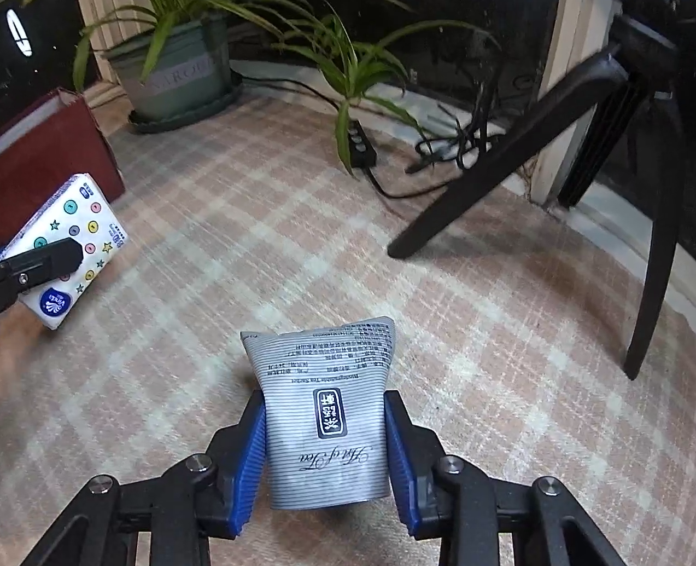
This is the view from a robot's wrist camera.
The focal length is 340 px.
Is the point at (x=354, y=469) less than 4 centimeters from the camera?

No.

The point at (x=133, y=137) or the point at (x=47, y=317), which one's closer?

The point at (x=47, y=317), by the look of it.

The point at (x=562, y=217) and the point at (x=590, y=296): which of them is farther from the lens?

the point at (x=562, y=217)

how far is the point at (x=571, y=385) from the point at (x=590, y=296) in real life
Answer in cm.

That's roughly 7.0 centimeters.

